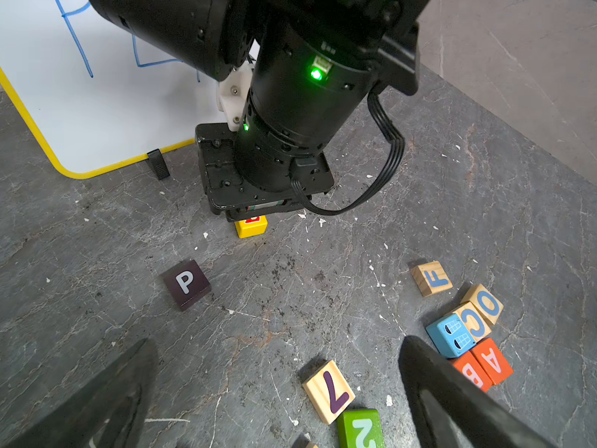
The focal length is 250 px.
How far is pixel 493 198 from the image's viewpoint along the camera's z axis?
40.4cm

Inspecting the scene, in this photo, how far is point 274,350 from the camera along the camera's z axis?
0.220m

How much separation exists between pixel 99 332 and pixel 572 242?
593mm

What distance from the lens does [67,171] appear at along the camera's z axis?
21.9 centimetres

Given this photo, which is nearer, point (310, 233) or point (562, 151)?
point (310, 233)

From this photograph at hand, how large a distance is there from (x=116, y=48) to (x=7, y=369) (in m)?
0.250

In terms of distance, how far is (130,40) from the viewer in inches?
8.14

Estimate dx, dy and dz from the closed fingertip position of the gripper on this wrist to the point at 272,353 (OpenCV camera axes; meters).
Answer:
(-0.016, 0.058, 0.122)

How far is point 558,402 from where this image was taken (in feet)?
0.878

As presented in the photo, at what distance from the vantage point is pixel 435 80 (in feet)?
1.860

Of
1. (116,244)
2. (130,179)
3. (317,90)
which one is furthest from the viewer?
(130,179)

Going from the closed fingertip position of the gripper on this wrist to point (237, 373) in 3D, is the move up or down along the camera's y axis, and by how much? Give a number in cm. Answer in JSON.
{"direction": "down", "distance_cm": 6.6}

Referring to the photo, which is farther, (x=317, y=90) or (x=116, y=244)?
(x=116, y=244)

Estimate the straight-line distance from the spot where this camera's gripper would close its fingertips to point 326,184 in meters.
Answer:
0.135

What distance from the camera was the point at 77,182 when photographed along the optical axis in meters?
0.243

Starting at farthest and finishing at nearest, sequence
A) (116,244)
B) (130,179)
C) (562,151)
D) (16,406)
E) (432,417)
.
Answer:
(562,151) → (130,179) → (116,244) → (16,406) → (432,417)

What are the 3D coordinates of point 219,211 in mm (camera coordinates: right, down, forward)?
(-55, -8, 170)

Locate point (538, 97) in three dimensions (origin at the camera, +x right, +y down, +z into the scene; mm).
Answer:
(480, -239, 533)

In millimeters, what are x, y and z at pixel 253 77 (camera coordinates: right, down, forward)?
(-24, -72, 128)

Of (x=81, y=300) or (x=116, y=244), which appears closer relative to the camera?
(x=81, y=300)

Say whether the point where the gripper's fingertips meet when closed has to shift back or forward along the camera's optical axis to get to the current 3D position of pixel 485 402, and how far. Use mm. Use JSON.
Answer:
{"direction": "back", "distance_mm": 28}

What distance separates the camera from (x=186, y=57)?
0.108 m

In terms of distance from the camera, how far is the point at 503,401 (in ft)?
0.833

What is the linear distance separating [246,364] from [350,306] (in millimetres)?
112

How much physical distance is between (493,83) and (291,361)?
67.3cm

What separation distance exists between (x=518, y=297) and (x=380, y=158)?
0.229m

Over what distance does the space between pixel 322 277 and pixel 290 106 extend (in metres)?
0.184
